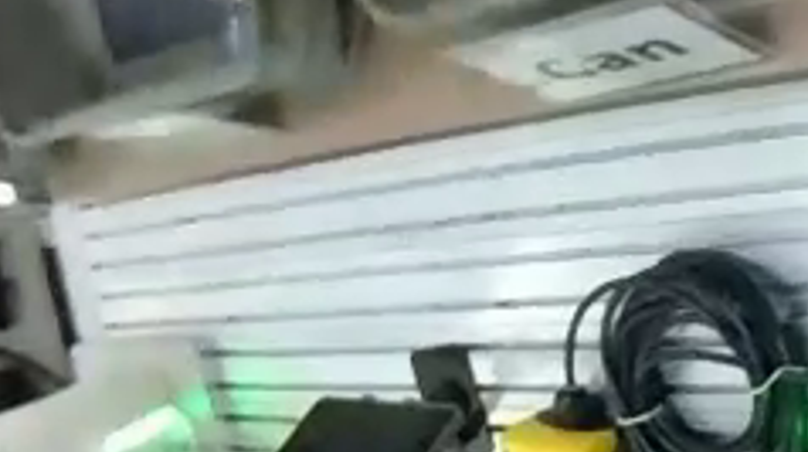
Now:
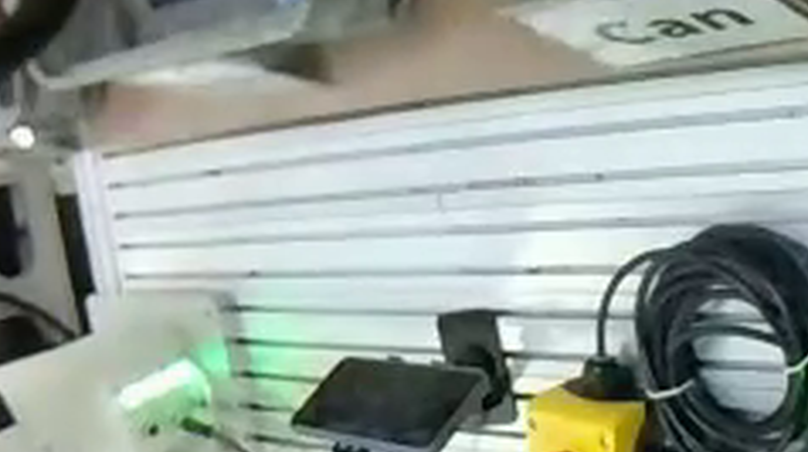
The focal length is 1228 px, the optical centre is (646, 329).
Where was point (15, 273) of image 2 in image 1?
[4, 326]
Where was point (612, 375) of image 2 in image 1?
[582, 404]
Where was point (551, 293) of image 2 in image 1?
[520, 326]
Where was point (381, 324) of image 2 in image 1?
[357, 363]
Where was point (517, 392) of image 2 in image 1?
[492, 425]
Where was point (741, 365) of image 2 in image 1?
[709, 388]
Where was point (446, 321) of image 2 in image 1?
[419, 357]
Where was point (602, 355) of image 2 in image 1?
[572, 384]
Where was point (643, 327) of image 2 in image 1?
[610, 356]
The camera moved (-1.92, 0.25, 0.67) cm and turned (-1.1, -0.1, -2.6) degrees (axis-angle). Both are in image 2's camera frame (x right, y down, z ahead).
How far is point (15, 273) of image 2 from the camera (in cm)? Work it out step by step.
Same point in image 1: (4, 326)
Lens distortion: too large to triangulate
Depth by eye: about 232.8 cm
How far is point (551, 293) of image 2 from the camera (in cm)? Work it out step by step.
Same point in image 1: (520, 326)
Lens distortion: small
Without the rotation = (520, 326) rotated by (1.1, 0.1, 2.6) degrees = (523, 297)
Parallax in x = 523 - 551 = -28 px
Pixels from centre = 523 - 646 = -123 px
Depth = (focal length * move right - pixels from centre * move ahead) / parallax = (1228 * (-1.92) - (-123) * 0.67) / (-28) = (-2357.76 - (-82.41)) / (-28) = -2275.35 / (-28) = 81.3 cm
